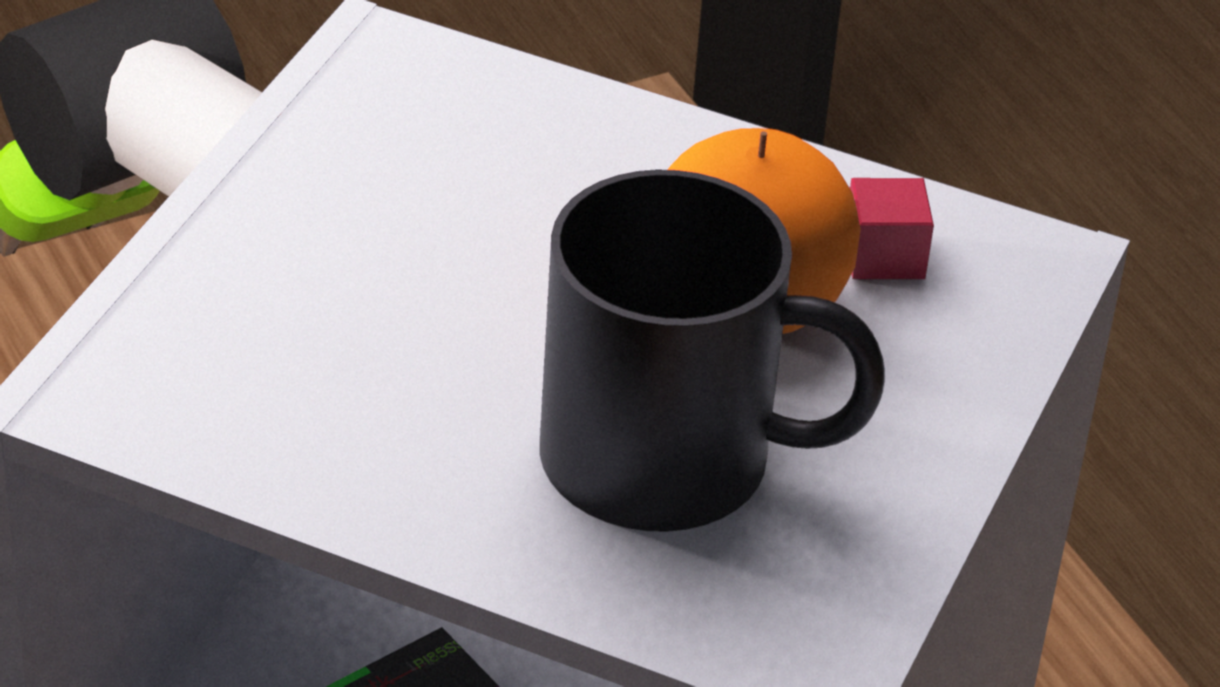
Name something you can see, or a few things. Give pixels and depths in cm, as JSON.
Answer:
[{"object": "mug", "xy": [670, 383], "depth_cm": 105.0}]

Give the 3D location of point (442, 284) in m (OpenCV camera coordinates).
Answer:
(-0.062, -0.022, 1.186)

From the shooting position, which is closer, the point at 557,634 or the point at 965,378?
the point at 557,634

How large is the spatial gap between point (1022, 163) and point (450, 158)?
2.56 metres

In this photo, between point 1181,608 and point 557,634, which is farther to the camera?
point 1181,608

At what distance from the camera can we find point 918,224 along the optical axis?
118.4cm

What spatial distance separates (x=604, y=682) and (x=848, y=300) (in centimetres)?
23.7

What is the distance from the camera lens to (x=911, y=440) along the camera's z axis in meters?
1.14

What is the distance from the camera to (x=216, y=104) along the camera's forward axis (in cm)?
164.4

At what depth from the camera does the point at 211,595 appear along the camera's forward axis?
135.0 cm

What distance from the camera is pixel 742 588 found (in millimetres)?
1078

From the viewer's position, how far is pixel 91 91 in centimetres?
169.0

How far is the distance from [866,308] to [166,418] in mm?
262

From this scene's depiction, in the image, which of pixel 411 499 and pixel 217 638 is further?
pixel 217 638

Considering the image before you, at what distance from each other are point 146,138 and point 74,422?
56.3 centimetres

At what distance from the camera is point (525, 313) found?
117.7 centimetres

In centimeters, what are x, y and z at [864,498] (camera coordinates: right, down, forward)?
(8.8, 5.4, 111.4)

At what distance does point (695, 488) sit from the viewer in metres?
1.08
